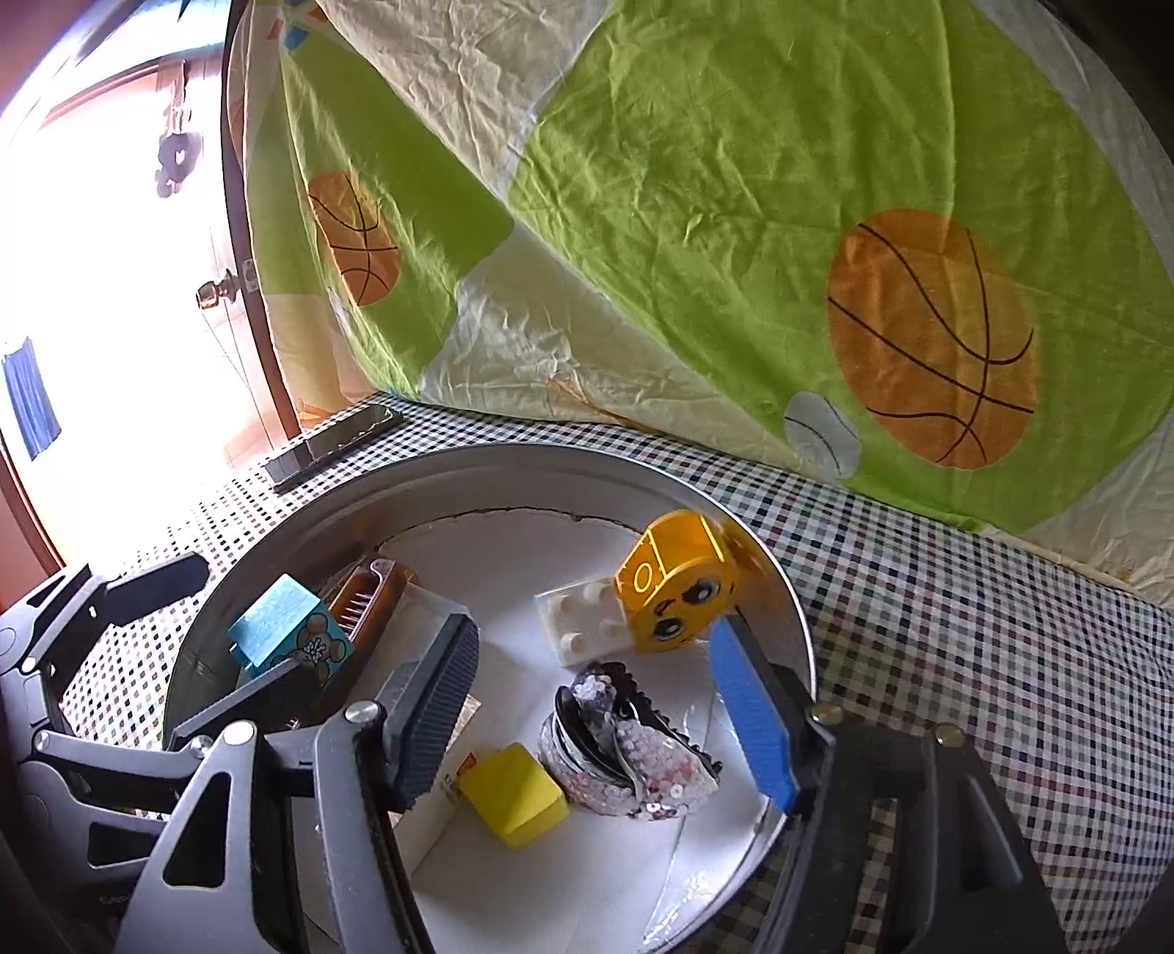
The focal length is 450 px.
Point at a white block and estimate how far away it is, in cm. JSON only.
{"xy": [585, 624], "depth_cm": 18.2}
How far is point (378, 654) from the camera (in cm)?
18.2
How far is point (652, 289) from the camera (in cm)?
28.3
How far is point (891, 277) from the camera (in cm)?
18.8
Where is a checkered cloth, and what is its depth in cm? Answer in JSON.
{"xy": [931, 621], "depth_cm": 20.3}
